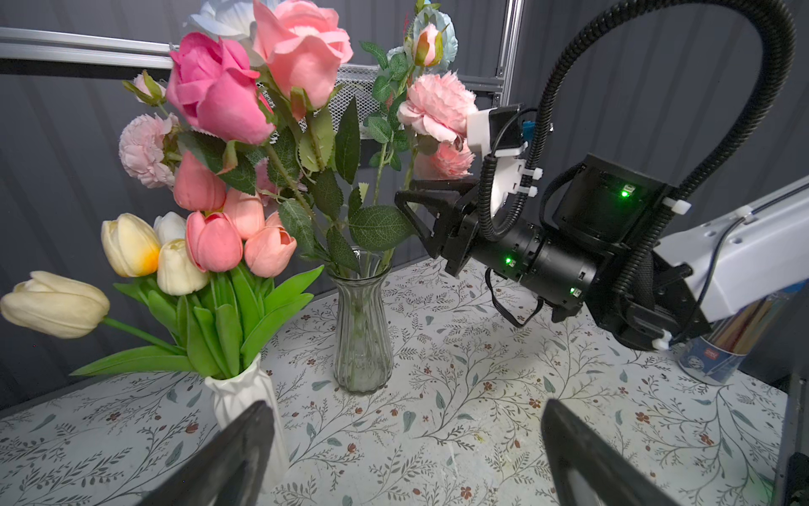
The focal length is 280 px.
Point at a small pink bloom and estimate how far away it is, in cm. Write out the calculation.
Pixel: (436, 108)
Opposite edges: (407, 90), (466, 116)
Apparent size = sqrt((466 - 407)^2 + (116 - 90)^2) = 64 px
Real size ≈ 6.0 cm
Depth = focal length * real size / apparent size = 280 * 6.0 / 64 = 26.2 cm
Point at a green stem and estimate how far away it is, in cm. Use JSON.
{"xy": [119, 325], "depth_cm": 20.9}
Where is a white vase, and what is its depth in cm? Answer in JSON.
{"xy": [245, 388], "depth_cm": 28.7}
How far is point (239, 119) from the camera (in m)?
0.167
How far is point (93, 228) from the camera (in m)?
0.441
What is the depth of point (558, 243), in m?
0.243
